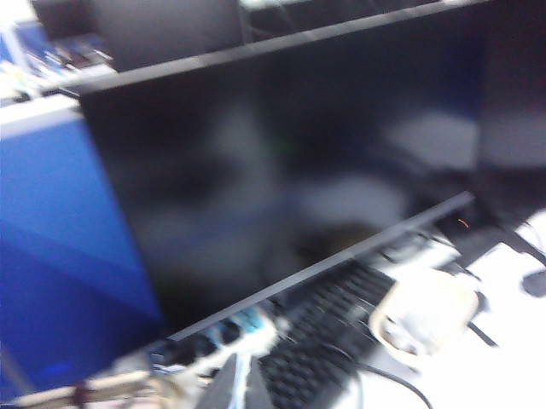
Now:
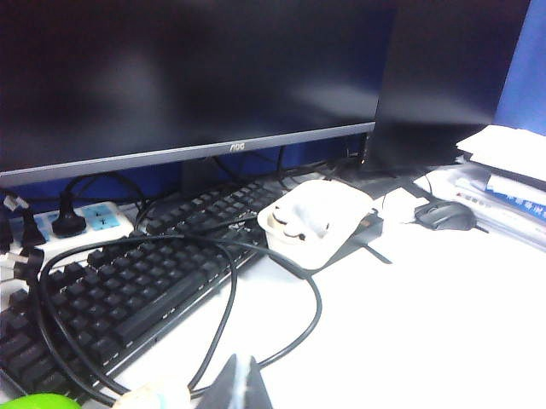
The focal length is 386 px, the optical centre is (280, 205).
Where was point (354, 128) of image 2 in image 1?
[450, 202]
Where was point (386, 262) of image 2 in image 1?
[492, 344]
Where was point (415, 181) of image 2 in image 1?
[519, 232]
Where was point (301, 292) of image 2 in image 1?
[416, 385]
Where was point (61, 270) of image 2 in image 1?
hidden
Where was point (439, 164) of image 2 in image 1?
[545, 206]
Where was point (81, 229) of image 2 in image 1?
[239, 337]
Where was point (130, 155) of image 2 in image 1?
[268, 292]
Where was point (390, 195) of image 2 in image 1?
[493, 253]
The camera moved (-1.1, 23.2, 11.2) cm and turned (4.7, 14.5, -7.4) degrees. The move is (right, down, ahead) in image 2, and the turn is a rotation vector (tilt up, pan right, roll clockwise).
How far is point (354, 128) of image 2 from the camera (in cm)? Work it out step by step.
Same point in image 1: (450, 202)
Lens distortion: small
With the camera's turn undone = (450, 202) rotated by (-4.7, -14.5, 7.4) degrees = (341, 247)
Shift in y = 247 − 128 = 119 px
Pixels from centre = 247 − 205 = 42 px
Depth = (focal length × move down − pixels from centre × move ahead) ÷ shift = (386 × 23.2 − 42 × 11.2) ÷ 119 = (8955.2 − 470.4) ÷ 119 = 8484.8 ÷ 119 = 71.3 cm
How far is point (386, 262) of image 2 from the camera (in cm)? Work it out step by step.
Same point in image 1: (492, 344)
Lens distortion: small
With the camera's turn undone = (492, 344) rotated by (-4.7, -14.5, 7.4) degrees = (364, 385)
Shift in y = 385 − 262 = 123 px
Pixels from centre = 385 − 205 = 180 px
Depth = (focal length × move down − pixels from centre × move ahead) ÷ shift = (386 × 23.2 − 180 × 11.2) ÷ 123 = (8955.2 − 2016) ÷ 123 = 6939.2 ÷ 123 = 56.4 cm
